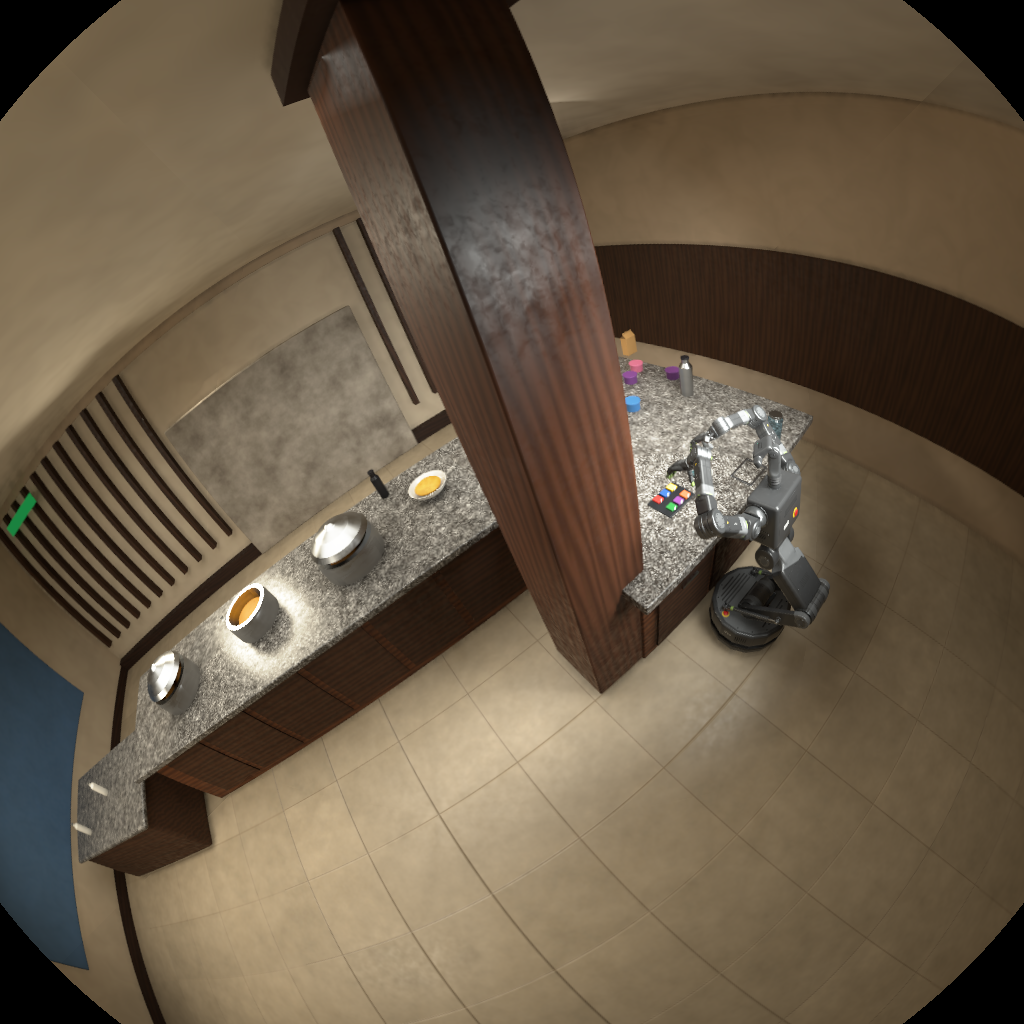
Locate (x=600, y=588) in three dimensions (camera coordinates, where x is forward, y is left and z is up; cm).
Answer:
(150.1, -35.3, -30.5)

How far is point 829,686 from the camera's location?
1605mm

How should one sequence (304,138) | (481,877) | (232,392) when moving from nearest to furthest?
1. (304,138)
2. (481,877)
3. (232,392)

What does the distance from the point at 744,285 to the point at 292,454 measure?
515.7 centimetres

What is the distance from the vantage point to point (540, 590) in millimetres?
1739

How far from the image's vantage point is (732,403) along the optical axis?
7.615 feet

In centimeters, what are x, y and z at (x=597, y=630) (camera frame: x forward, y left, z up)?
(166.4, -38.5, -53.3)

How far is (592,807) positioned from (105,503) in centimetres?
591.6

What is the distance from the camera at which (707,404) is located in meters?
2.392

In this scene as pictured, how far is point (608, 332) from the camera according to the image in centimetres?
95.0

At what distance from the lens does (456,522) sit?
90.21 inches

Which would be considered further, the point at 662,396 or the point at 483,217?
the point at 662,396

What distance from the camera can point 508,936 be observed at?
3.818 ft

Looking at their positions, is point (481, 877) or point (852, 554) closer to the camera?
point (481, 877)

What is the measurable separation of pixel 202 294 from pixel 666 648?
547.1cm

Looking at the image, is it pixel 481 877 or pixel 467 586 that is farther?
pixel 467 586

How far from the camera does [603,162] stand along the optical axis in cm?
275.2

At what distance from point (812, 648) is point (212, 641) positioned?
412.0 cm

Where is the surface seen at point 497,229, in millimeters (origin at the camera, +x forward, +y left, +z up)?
(663, 30, 590)

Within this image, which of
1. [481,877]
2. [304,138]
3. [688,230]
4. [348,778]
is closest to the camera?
[304,138]

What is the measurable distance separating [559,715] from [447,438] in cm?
380.0

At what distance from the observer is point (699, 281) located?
2947 millimetres

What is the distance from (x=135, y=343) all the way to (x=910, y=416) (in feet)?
24.206
